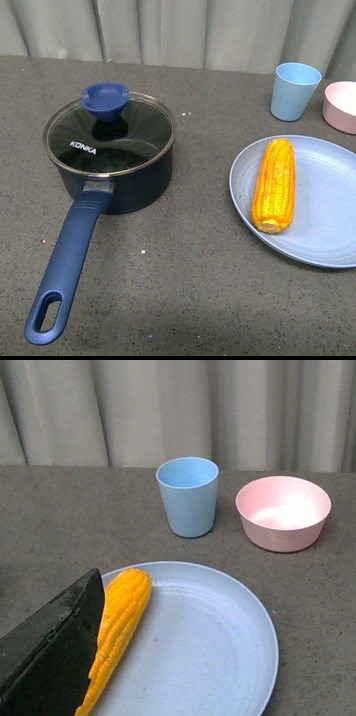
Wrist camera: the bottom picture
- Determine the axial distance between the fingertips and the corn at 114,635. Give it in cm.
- About 18.9 cm
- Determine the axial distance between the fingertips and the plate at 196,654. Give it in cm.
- About 19.7 cm
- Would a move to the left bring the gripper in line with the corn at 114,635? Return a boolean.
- True
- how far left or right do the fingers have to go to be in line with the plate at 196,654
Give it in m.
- Left by 0.049 m
